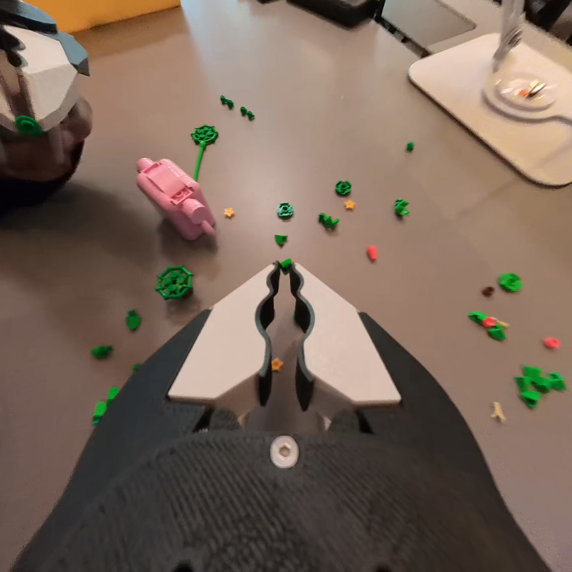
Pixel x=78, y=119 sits 18 centimetres from the camera.
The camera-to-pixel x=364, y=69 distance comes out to 31 centimetres.
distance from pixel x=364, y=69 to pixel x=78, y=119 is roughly 33 centimetres
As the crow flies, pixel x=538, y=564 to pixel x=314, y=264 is 18 centimetres.
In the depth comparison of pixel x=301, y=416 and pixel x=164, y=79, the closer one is pixel x=301, y=416.
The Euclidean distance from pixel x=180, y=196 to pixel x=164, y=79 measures 24 centimetres.
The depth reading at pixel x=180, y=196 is 18 centimetres.
